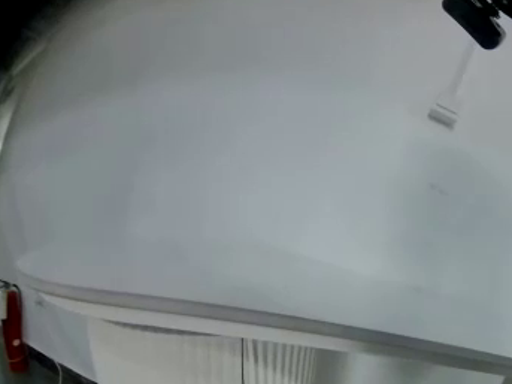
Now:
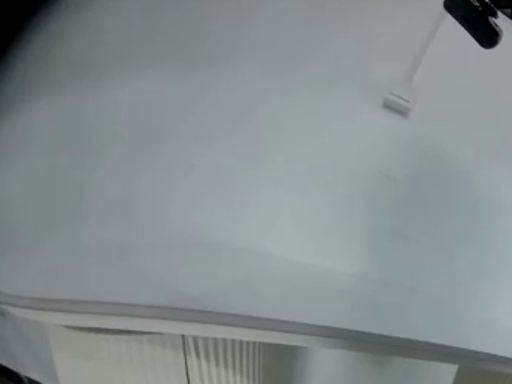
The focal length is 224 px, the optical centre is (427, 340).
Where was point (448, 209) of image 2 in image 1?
[491, 221]
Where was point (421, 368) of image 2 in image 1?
[458, 379]
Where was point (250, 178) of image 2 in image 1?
[297, 185]
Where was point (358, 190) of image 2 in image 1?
[404, 200]
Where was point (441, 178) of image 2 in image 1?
[484, 189]
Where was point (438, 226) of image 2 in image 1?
[481, 237]
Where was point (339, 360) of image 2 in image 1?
[378, 368]
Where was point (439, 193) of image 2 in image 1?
[483, 204]
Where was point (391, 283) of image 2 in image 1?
[434, 293]
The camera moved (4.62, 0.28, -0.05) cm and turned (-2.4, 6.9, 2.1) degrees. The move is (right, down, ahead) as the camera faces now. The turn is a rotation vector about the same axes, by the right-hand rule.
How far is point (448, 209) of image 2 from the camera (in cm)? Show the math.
Same point in image 1: (491, 221)
Lens distortion: too large to triangulate
Depth: about 69.2 cm
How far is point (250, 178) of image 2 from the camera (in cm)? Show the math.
Same point in image 1: (297, 185)
Lens distortion: too large to triangulate
Depth: about 42.7 cm
